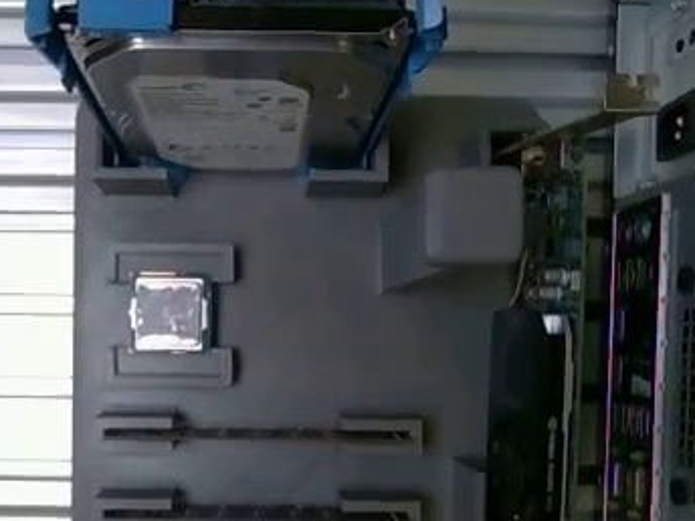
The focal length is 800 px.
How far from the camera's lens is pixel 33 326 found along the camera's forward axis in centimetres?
36.0

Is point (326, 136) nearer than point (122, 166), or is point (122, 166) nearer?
point (326, 136)

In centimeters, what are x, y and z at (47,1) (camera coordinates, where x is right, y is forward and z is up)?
(-8.1, 21.4, 7.0)

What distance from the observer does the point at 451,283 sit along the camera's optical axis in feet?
1.244

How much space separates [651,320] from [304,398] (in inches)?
5.97

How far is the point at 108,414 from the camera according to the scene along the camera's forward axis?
0.347 m

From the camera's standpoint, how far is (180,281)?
35.2 centimetres

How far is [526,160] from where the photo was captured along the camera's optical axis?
0.335 metres

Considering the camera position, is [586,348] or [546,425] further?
[586,348]

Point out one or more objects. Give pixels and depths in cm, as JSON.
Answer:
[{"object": "grey parts fixture", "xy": [271, 346], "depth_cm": 36.5}, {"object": "upright black card", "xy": [532, 435], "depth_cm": 31.1}, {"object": "small square chip", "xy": [166, 314], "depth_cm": 35.0}]

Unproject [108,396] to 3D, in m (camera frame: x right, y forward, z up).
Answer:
(-0.109, 0.351, -0.062)

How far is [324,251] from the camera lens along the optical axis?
373 mm

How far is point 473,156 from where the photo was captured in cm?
35.8

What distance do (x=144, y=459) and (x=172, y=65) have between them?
0.618ft

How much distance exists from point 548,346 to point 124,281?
18.2 centimetres

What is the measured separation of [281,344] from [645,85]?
7.11 inches

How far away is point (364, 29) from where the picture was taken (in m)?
0.233

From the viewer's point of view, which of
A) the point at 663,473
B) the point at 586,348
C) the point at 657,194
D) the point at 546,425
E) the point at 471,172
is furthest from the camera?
the point at 586,348
